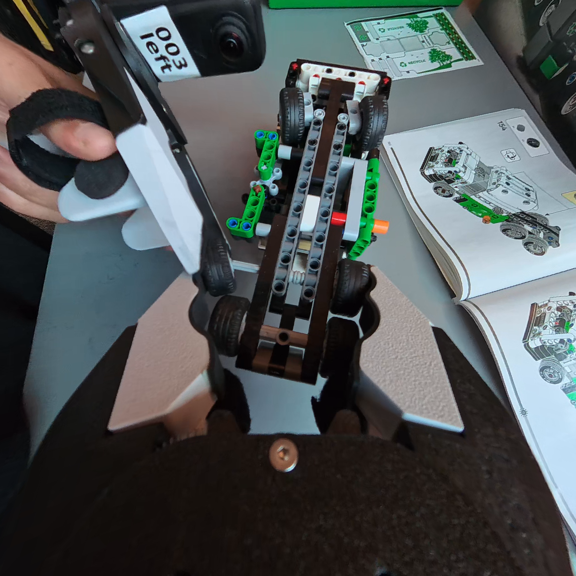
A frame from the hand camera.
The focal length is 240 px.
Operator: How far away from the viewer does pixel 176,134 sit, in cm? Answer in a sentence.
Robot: Seen from the camera, pixel 176,134 lies at a depth of 16.3 cm.
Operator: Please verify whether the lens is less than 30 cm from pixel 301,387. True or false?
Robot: true
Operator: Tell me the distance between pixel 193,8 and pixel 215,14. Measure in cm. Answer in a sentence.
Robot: The 3D distance between pixel 193,8 and pixel 215,14 comes to 1.2 cm.
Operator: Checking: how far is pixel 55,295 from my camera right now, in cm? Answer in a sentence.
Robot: The z-distance from the camera to pixel 55,295 is 20.8 cm.
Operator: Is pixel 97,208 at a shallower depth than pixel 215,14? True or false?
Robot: true
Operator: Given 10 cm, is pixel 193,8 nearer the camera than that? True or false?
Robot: false
